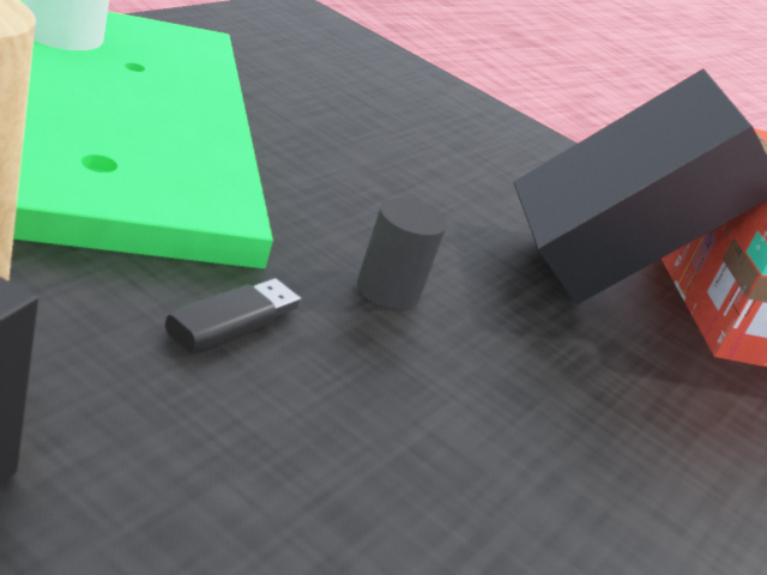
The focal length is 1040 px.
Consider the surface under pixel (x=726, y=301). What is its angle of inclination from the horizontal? 90°
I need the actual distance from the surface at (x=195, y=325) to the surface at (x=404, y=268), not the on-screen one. 7.7 cm
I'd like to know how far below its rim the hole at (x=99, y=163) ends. 0.5 cm
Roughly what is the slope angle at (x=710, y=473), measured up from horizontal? 0°
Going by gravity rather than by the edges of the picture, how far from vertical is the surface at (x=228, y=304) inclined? 90°
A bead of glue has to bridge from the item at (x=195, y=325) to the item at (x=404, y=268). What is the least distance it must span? 3.0 cm
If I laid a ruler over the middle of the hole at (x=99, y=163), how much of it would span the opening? 1.2 cm
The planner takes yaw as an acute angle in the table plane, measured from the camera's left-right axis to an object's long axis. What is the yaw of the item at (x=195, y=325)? 49°
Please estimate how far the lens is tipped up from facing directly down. 58°
